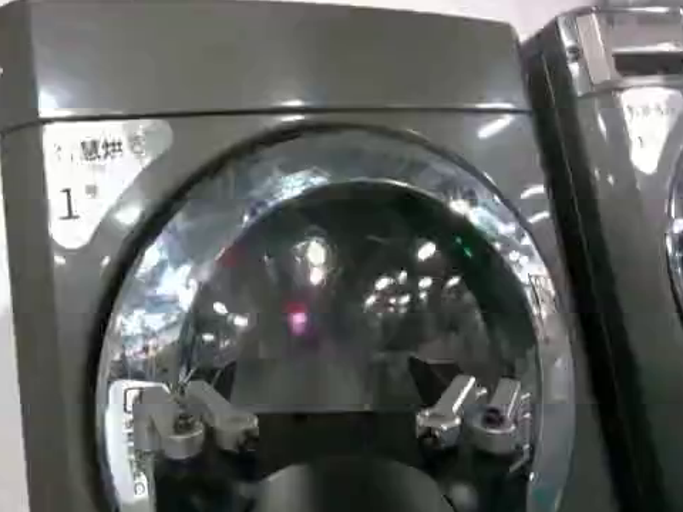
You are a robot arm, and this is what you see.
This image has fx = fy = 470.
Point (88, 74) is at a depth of 42.6 cm.
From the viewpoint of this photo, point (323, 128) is 50.8 cm away.
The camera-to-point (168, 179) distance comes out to 43.9 cm.
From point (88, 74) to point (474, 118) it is 43.4 cm.
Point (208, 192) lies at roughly 45.1 cm from the camera.
